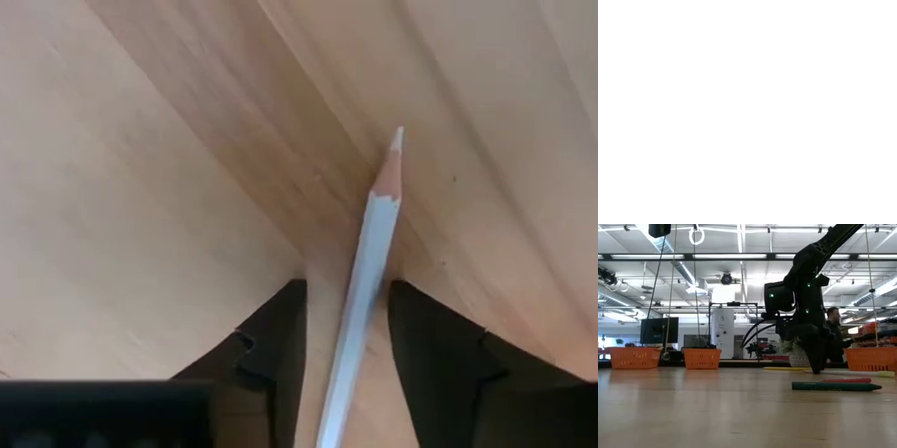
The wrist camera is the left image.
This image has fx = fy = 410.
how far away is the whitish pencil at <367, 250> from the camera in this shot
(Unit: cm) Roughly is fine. 9 cm
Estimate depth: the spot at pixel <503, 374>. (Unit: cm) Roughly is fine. 6 cm
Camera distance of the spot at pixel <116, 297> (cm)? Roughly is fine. 10 cm
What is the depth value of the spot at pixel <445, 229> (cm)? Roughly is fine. 9 cm
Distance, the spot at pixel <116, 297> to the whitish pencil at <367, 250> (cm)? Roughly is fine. 6 cm
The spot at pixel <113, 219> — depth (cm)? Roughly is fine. 9 cm
